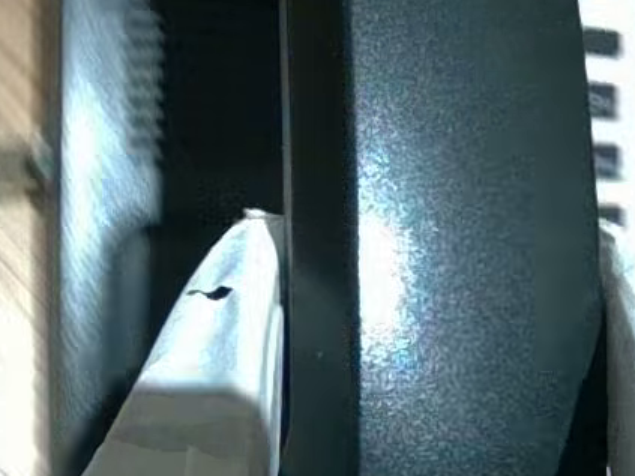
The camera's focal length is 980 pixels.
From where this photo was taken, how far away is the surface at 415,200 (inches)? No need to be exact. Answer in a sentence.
The estimated depth of the surface at 415,200 from the camera is 4 in.
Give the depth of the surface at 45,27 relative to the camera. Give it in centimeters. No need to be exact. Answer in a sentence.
In this image, the depth of the surface at 45,27 is roughly 25 cm.
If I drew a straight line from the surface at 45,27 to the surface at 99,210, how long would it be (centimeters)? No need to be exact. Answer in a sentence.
The Euclidean distance from the surface at 45,27 to the surface at 99,210 measures 8 cm.
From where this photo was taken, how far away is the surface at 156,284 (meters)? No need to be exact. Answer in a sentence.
From the lens, the surface at 156,284 is about 0.20 m away.
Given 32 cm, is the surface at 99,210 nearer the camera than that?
Yes
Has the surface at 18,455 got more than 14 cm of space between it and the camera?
Yes
